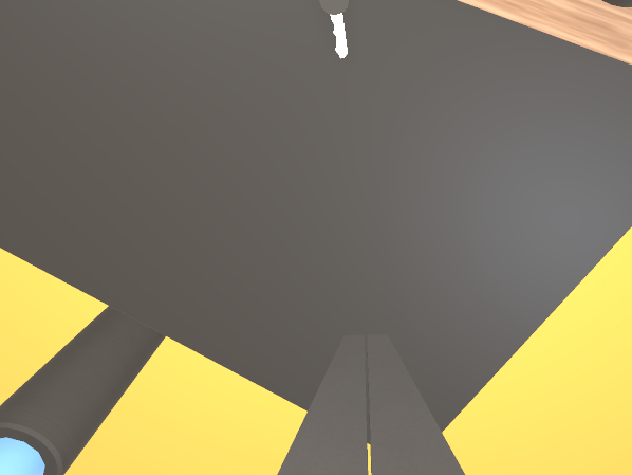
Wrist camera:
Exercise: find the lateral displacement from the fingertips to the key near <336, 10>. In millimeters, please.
Should be 17 mm left.
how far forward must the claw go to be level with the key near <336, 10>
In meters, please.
0.222 m ahead.
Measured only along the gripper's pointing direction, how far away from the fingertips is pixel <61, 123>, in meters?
Close to 0.227 m.
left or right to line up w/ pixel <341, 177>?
Confirmed: left.
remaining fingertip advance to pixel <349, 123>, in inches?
Approx. 8.9 in.
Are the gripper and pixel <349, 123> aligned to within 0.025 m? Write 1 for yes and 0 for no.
0
